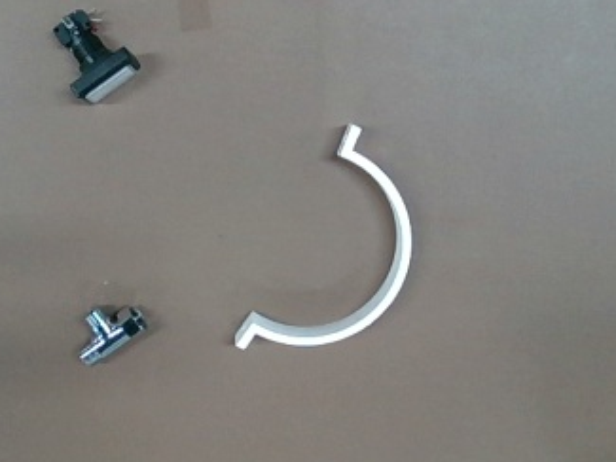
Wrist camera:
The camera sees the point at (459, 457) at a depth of 25 inches.
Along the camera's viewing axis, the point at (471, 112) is 23 inches out.
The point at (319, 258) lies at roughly 23 inches from the camera.
